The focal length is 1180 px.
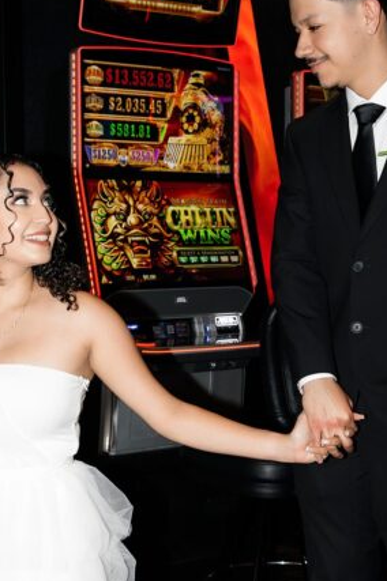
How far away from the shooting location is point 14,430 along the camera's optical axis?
2.11 meters

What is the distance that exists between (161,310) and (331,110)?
170cm

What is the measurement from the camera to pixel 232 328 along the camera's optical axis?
4.19 metres

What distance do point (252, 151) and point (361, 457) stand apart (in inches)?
132

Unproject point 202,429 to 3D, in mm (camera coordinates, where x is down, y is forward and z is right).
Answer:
(262, 2222, 17)

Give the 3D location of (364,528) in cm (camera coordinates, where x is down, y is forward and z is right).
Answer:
(47, 233, 34)

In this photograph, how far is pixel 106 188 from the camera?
163 inches

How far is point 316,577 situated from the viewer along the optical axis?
93.2 inches

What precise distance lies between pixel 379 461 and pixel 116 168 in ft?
7.04

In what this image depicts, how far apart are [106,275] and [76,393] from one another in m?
1.86

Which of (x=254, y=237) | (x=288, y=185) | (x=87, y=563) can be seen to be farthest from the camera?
(x=254, y=237)

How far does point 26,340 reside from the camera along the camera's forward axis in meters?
2.20

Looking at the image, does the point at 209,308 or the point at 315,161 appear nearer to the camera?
the point at 315,161

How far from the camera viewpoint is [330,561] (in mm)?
2345

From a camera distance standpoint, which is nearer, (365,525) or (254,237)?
(365,525)

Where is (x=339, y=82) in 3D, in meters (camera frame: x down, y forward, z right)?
(-0.40, 2.36, 0.28)

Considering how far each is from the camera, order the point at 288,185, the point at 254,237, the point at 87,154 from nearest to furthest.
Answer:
the point at 288,185 < the point at 87,154 < the point at 254,237

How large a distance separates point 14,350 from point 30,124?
245 centimetres

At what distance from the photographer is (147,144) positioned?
425 centimetres

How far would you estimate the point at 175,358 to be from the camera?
3.85 meters

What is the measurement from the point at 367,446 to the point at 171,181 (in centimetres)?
221

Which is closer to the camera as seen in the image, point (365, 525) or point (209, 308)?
point (365, 525)

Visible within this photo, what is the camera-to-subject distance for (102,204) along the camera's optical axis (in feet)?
13.5
